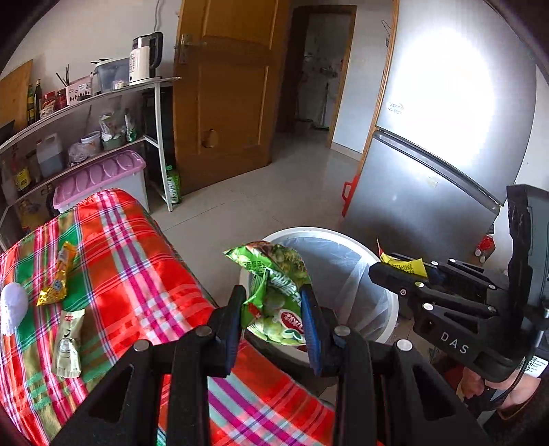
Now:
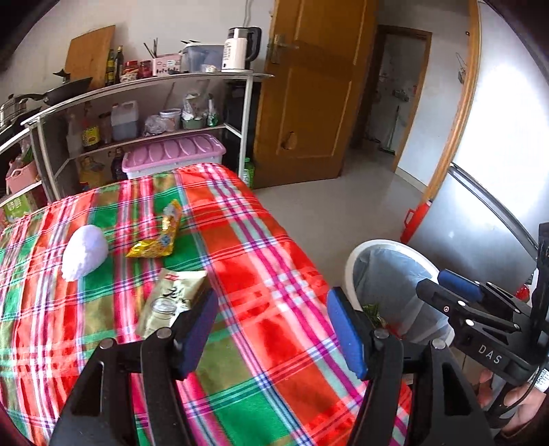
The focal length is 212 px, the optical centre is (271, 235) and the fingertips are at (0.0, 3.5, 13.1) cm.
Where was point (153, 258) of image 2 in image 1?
[55, 303]
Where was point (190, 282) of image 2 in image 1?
[75, 321]
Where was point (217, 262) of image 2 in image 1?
[98, 297]
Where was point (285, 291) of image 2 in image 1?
[153, 317]
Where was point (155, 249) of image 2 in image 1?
[52, 295]
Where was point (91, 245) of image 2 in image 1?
[14, 301]
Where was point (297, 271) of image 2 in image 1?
[166, 293]
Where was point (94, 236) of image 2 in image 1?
[16, 291]
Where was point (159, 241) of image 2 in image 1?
[53, 287]
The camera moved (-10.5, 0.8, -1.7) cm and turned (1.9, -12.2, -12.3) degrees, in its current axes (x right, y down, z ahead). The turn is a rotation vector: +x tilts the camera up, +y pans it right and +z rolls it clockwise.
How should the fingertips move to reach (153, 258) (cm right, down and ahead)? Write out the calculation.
Same point in image 1: (55, 303)
Lens distortion: too large to triangulate
Depth ≈ 21.2 cm
Right of the camera ≈ -13.3 cm
Down from the camera ≈ 2.5 cm
From the fingertips = (right, down, depth) - fingertips = (-13.3, 2.5, 21.2) - (0.0, 3.5, 13.1) = (-13.3, -1.0, 8.1) cm
Is that point where the fingertips would close? no
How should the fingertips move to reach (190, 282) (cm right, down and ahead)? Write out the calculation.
Same point in image 1: (75, 321)
Lens distortion: too large to triangulate
Depth ≈ 18.4 cm
Right of the camera ≈ -7.5 cm
Down from the camera ≈ 4.3 cm
From the fingertips = (right, down, depth) - fingertips = (-7.5, 4.3, 18.4) - (0.0, 3.5, 13.1) = (-7.5, 0.8, 5.3) cm
Is that point where the fingertips would close? no
